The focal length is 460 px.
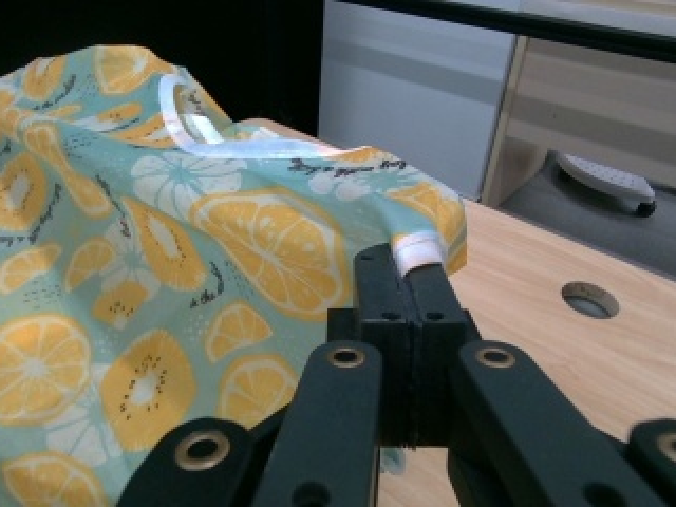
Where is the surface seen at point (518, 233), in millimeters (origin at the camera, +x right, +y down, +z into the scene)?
(195, -22, 489)

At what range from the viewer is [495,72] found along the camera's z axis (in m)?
1.349

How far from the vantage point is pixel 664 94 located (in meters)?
1.148

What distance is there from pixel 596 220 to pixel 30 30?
5.775ft

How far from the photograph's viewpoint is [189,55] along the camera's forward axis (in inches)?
52.65

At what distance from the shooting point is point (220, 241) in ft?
0.565

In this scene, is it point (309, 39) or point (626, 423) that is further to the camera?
point (309, 39)

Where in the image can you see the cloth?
(117, 263)

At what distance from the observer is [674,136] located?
117.3cm

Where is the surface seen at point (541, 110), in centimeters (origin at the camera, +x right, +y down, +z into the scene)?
(60.6, -42.4, 134.1)

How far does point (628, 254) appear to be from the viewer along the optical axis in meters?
1.453

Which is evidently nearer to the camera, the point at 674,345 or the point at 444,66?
the point at 674,345

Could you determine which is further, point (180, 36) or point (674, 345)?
point (180, 36)

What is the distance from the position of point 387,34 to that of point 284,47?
344 millimetres

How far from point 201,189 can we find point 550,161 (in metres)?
2.091

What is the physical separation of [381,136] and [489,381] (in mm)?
1674

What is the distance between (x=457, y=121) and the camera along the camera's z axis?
1485 millimetres

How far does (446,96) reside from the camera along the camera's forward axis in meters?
1.464
